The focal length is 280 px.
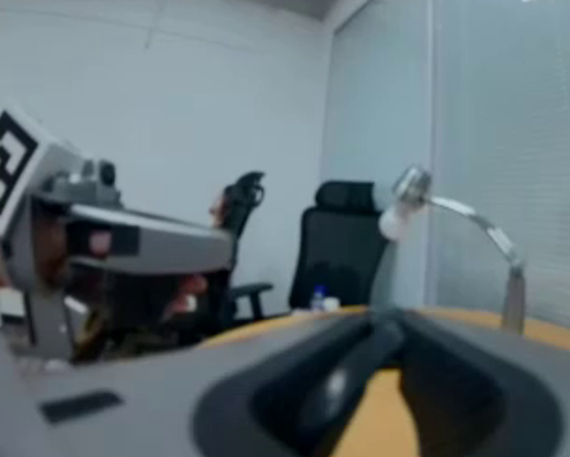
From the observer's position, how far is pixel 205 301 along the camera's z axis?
1.466 meters

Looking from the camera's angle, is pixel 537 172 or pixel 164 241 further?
pixel 537 172

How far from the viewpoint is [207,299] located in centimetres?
146.8

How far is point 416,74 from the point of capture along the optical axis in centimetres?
104.6

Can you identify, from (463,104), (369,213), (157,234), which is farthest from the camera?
(369,213)

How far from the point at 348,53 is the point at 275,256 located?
1543 mm

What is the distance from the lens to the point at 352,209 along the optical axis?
1.353 m

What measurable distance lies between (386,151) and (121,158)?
171.7 cm

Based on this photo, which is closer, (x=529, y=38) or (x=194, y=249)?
(x=194, y=249)

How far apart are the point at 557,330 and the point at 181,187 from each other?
2.098m

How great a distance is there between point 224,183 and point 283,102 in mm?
740

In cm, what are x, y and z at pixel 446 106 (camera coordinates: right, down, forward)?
(60.4, -46.8, 89.0)

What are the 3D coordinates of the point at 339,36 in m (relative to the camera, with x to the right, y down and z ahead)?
(0.334, -1.441, 1.814)

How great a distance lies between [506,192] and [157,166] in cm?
201.4

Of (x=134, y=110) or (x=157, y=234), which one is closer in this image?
(x=157, y=234)

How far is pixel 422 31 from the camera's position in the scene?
38.95 inches

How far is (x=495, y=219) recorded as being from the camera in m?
0.720

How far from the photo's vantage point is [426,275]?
3.336 ft

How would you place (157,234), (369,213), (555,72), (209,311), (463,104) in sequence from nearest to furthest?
(157,234) < (555,72) < (463,104) < (369,213) < (209,311)

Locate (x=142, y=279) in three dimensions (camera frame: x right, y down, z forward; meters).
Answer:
(-0.095, 0.035, 0.194)

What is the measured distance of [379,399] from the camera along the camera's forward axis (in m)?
0.421

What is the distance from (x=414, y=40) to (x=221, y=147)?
144.7cm

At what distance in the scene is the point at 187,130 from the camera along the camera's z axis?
1947mm
